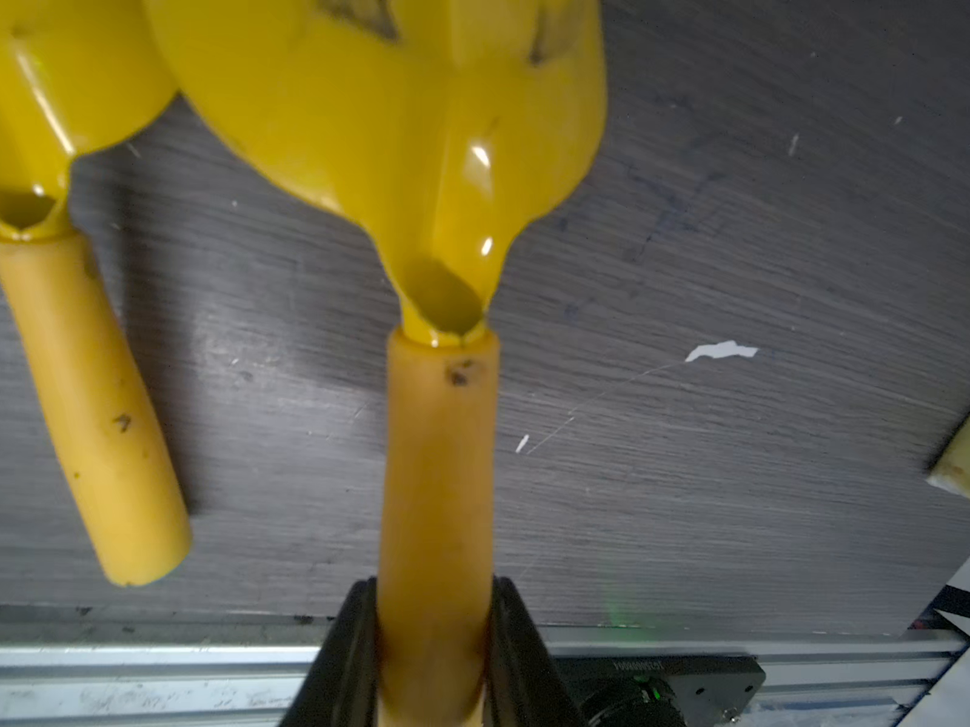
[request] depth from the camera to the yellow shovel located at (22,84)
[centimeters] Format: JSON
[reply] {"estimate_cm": 7.3}
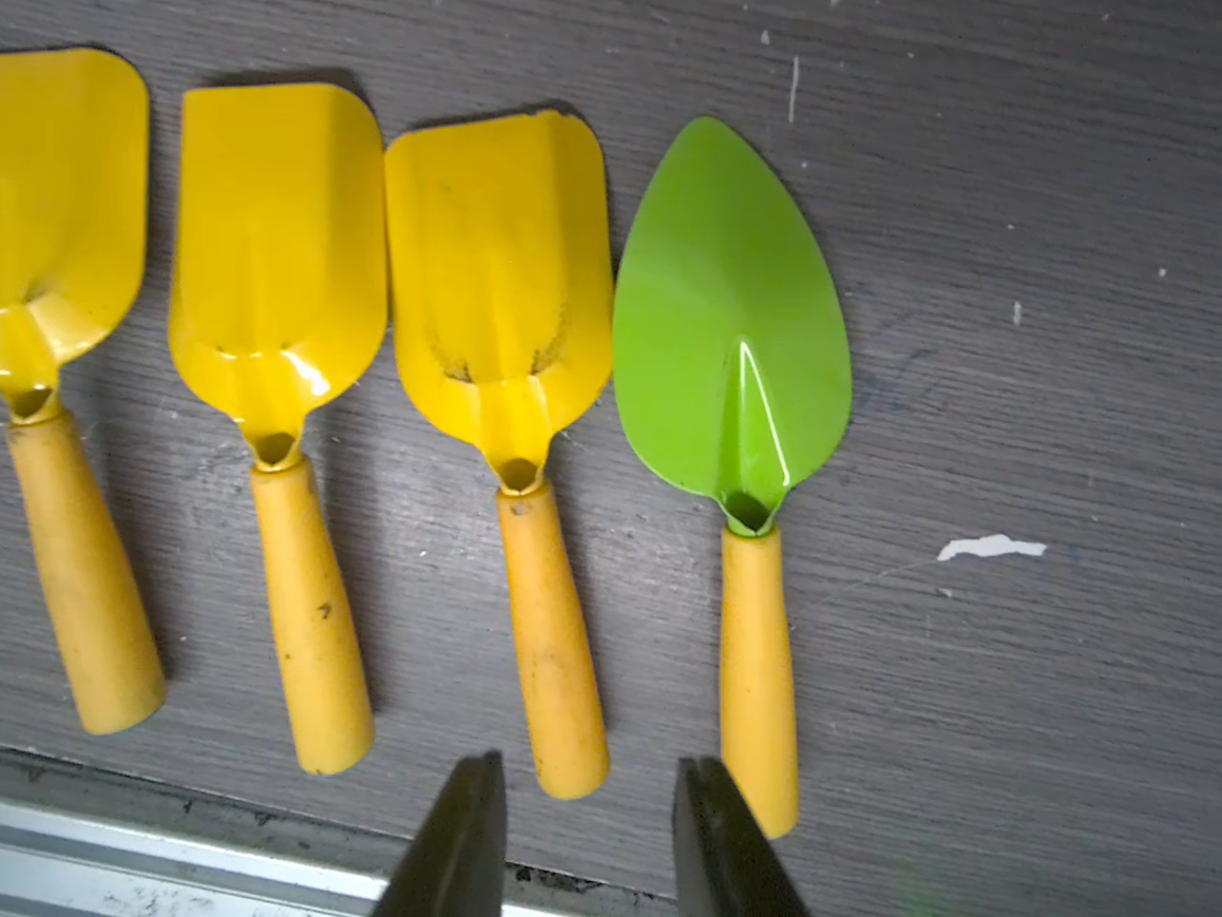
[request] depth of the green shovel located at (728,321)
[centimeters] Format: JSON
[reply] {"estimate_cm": 20.5}
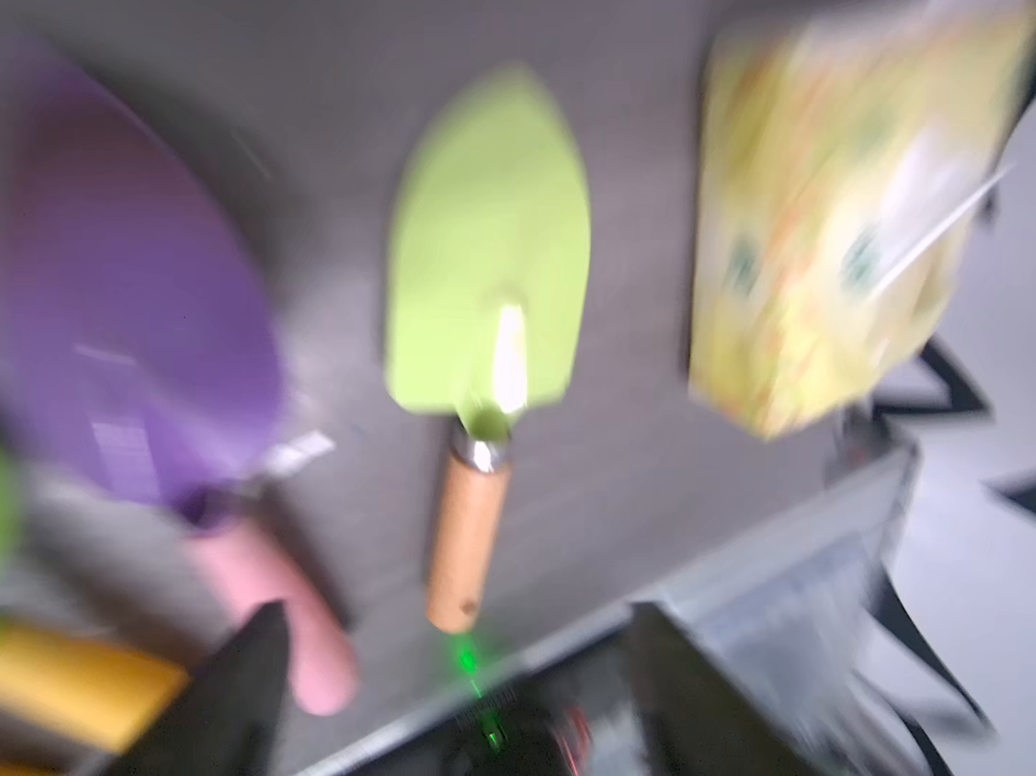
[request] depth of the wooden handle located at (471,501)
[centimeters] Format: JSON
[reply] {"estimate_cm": 17.8}
